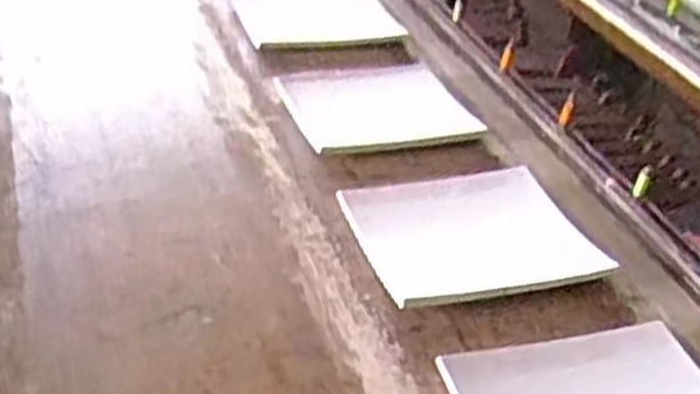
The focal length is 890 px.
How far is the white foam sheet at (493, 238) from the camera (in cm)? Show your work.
Edges: (336, 193), (617, 266)
Actual size ≈ 36.4 cm
Size in pixels = sqrt((617 - 336)^2 + (266 - 193)^2) = 290 px
Distance from the camera = focal length * actual size / size in pixels = 890 * 36.4 / 290 = 111.7 cm
